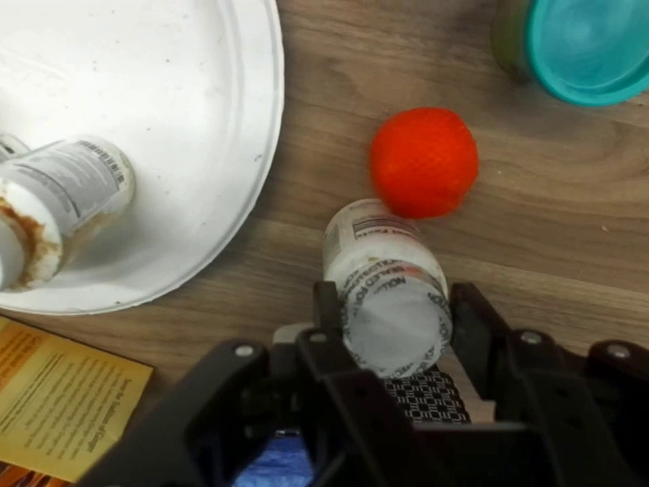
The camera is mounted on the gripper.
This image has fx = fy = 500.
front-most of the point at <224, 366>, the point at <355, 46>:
point at <224, 366>
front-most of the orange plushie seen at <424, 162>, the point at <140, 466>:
point at <140, 466>
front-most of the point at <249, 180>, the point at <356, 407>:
point at <356, 407>
